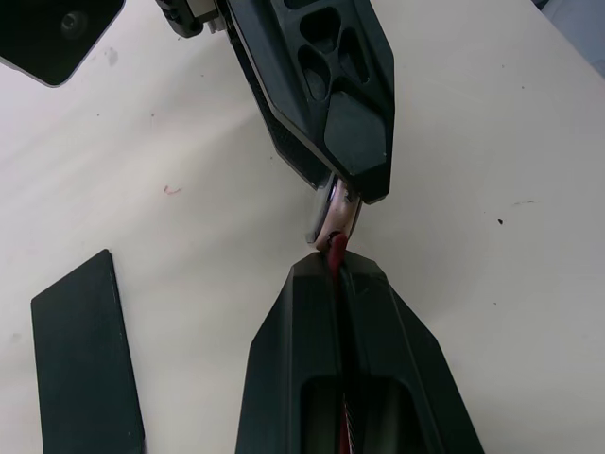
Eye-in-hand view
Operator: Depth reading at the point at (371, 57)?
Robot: 7.7 cm
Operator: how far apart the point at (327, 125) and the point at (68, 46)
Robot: 8.3 cm
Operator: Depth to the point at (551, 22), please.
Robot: 14.7 cm
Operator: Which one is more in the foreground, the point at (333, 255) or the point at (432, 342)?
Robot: The point at (432, 342)
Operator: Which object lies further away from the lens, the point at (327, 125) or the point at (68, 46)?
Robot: The point at (68, 46)
